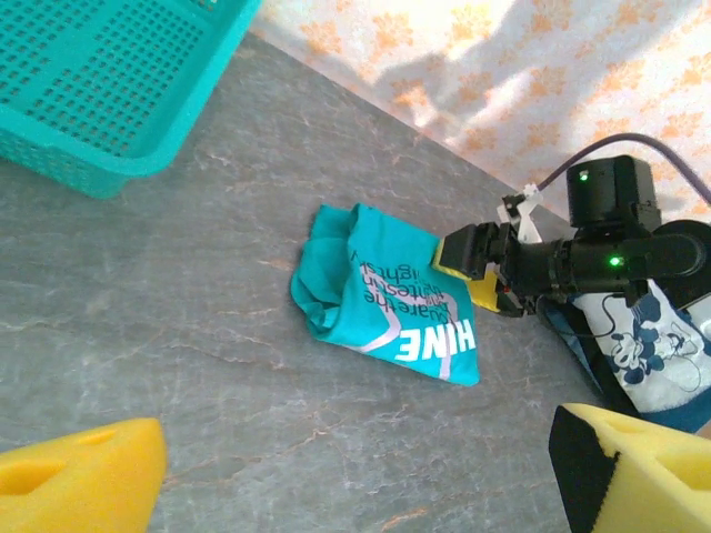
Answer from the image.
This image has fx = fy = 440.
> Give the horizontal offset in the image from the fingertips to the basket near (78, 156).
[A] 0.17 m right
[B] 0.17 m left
B
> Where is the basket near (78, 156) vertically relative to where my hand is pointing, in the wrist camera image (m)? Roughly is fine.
0.02 m up
